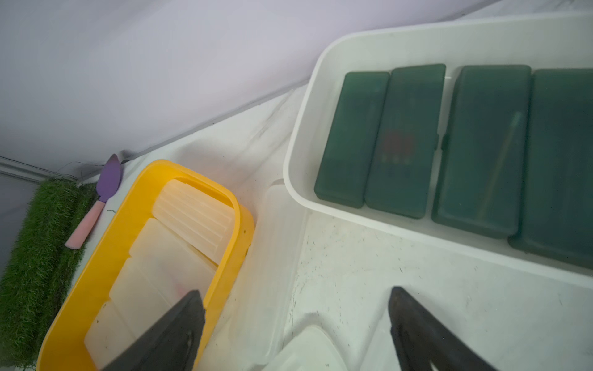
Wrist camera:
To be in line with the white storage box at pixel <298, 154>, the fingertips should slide 0.006 m right.
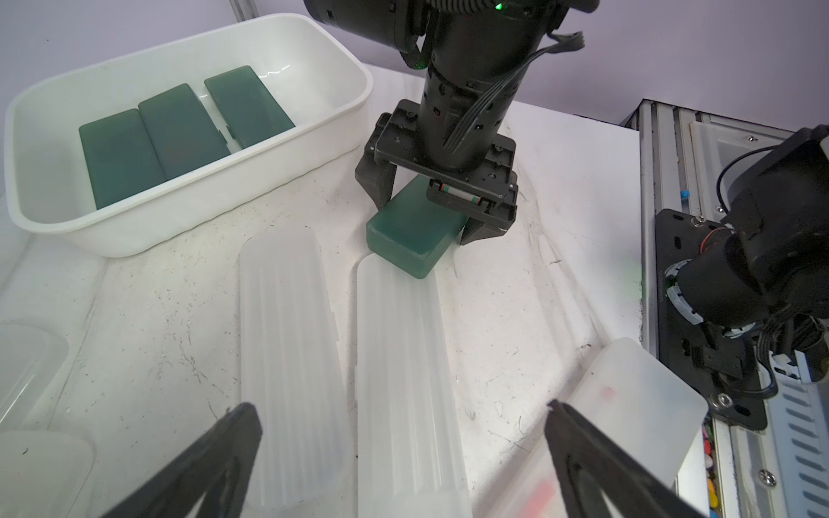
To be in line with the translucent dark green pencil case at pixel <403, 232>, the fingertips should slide 0.004 m left.
